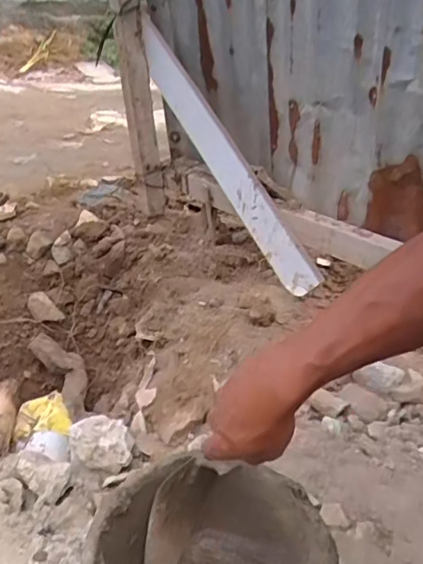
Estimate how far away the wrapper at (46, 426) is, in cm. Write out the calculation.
Endpoints: (53, 391), (53, 461)
True size ≈ 12.8 cm
Size in pixels = 461 − 391 = 70 px
Focal length ≈ 520 px
Depth = focal length × true size / size in pixels = 520 × 12.8 / 70 = 95.1 cm
